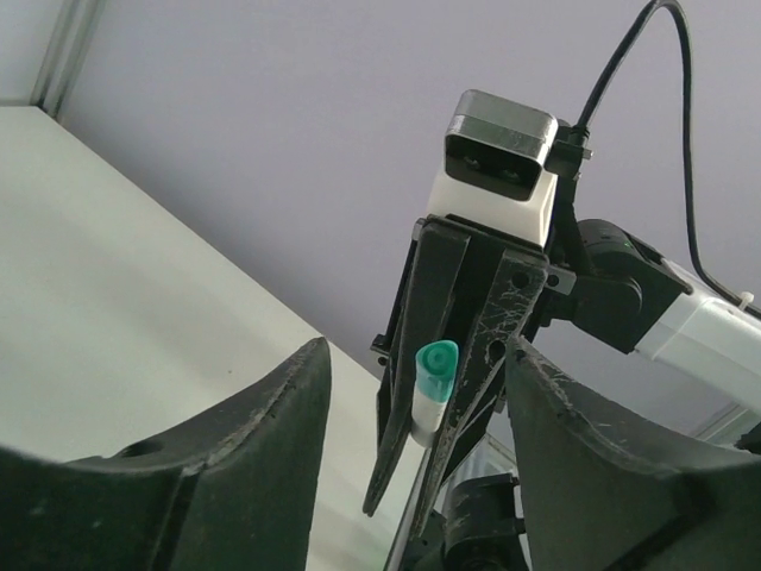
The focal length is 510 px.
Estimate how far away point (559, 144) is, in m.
0.21
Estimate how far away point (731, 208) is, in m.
0.62
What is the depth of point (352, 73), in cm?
64.9
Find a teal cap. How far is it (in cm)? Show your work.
Location: (436, 359)
Endpoints: (416, 371), (456, 371)
Size in pixels = 456 - 416 = 40 px
Real size ≈ 1.3 cm
Distance from the camera = focal length · real size / size in pixels = 510 · 1.3 / 40 = 16.6 cm
